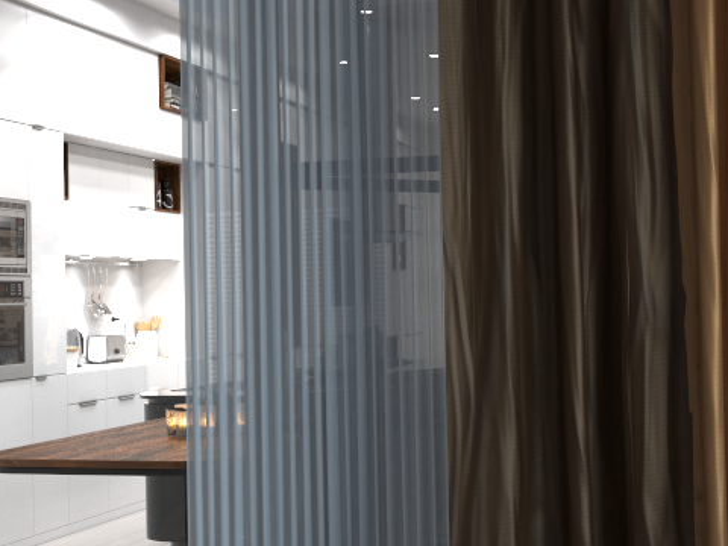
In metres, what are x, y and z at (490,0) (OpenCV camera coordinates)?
(0.21, -0.45, 2.20)

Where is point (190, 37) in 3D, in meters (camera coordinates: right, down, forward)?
(-0.32, -0.43, 2.48)

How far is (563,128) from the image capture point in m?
2.15

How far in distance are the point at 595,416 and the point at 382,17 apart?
787 millimetres

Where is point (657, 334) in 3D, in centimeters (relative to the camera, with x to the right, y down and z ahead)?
(47, 10, 215)

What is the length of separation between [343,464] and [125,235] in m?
7.04

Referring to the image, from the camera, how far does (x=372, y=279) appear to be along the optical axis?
2.36 m

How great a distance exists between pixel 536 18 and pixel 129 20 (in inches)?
274

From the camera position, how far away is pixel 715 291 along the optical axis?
6.85ft

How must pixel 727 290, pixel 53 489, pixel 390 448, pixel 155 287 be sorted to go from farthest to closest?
pixel 155 287
pixel 53 489
pixel 390 448
pixel 727 290

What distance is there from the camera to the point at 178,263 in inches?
396

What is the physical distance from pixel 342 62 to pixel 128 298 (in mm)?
7734

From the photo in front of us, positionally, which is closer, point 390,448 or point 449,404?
point 449,404

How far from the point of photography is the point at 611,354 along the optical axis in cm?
218

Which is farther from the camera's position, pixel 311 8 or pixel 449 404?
pixel 311 8

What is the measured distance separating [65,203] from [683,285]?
6795mm

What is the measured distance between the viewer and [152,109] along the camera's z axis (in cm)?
921

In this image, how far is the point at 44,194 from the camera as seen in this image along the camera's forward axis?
7.88m

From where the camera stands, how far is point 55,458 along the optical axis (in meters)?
4.98

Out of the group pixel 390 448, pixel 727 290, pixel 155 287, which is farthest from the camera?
pixel 155 287

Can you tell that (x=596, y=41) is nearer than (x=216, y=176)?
Yes

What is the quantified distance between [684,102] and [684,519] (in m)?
0.68

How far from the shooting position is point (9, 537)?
7.45 metres
